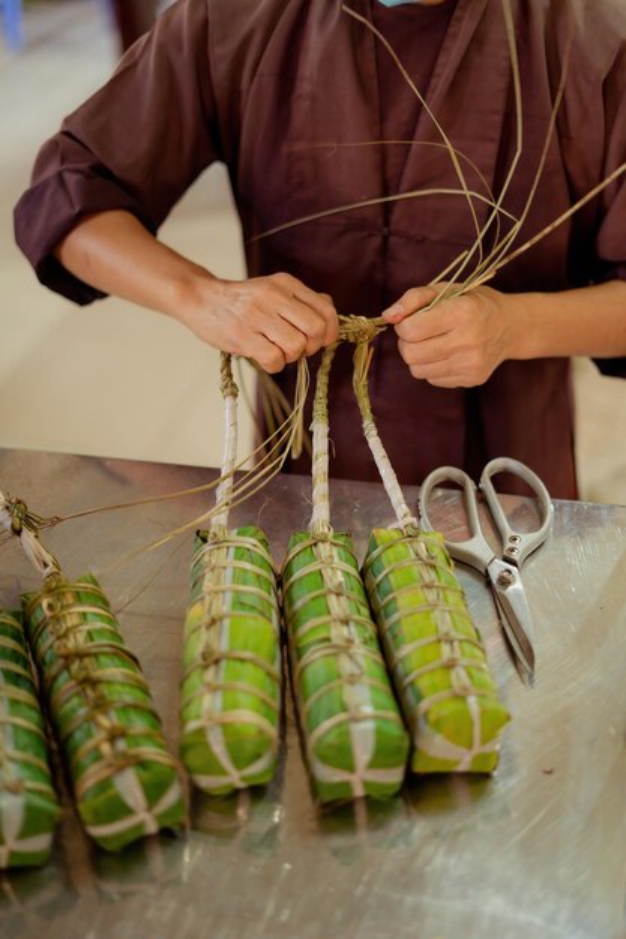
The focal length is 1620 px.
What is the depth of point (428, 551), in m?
1.269
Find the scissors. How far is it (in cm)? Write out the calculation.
Pixel: (509, 546)
Endpoints: (482, 471), (530, 681)
Span in pixels = √((530 − 482)² + (681 − 471)²) = 215 px
Actual span ≈ 18.3 cm
Distance from the camera = focal length × actual span ÷ span in pixels = 1620 × 18.3 ÷ 215 = 137.9 cm
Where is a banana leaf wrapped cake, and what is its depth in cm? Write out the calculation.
Pixel: (427, 624)
Endpoints: (364, 327), (467, 768)
Span in pixels = √((467 − 364)² + (768 − 327)²) = 453 px
Actual span ≈ 33.2 cm
Distance from the camera = focal length × actual span ÷ span in pixels = 1620 × 33.2 ÷ 453 = 118.7 cm
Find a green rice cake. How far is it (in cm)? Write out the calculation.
Pixel: (102, 716)
Endpoints: (54, 575), (141, 836)
Span in pixels = √((141 − 54)² + (836 − 575)²) = 275 px
Actual span ≈ 19.6 cm
Distance from the camera = focal length × actual span ÷ span in pixels = 1620 × 19.6 ÷ 275 = 115.5 cm
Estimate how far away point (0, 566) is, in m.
1.401
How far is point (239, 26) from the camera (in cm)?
155.8
